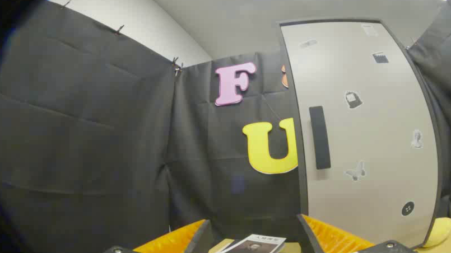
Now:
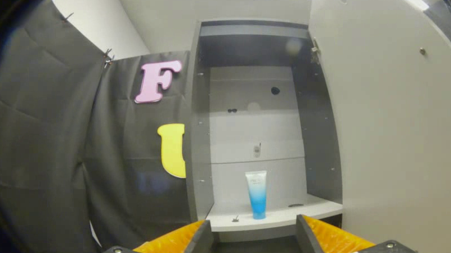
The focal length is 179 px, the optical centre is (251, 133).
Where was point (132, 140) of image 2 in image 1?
[217, 141]
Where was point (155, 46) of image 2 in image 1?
[219, 52]
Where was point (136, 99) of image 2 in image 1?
[217, 102]
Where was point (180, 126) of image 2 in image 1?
[266, 124]
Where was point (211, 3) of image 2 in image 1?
[261, 5]
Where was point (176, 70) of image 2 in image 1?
[251, 72]
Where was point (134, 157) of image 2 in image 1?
[221, 157]
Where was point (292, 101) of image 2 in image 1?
hidden
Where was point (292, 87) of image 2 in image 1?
hidden
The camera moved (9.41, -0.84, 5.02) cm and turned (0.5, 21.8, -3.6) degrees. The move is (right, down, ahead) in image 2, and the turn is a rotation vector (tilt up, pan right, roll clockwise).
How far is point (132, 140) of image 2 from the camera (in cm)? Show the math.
Match in image 1: (217, 141)
Lens distortion: too large to triangulate
Depth by eye: about 86.5 cm
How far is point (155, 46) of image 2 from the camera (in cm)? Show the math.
Match in image 1: (219, 52)
Lens distortion: too large to triangulate
Depth by eye: about 234.3 cm
